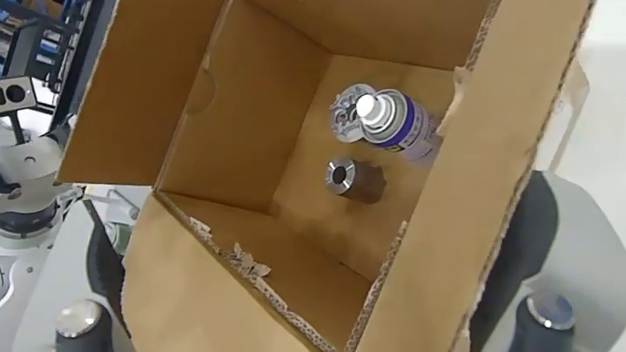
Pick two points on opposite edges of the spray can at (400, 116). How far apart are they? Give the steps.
Physical size ≈ 4.4 cm
Edges: (385, 149), (410, 98)
Size in pixels = √((410 − 385)² + (149 − 98)²) = 57 px
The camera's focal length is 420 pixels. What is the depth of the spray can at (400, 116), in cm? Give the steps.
Distance from the camera = focal length × physical size ÷ size in pixels = 420 × 4.4 ÷ 57 = 32.4 cm
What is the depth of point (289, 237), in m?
0.465
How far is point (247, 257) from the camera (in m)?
0.349
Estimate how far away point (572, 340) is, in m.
0.069
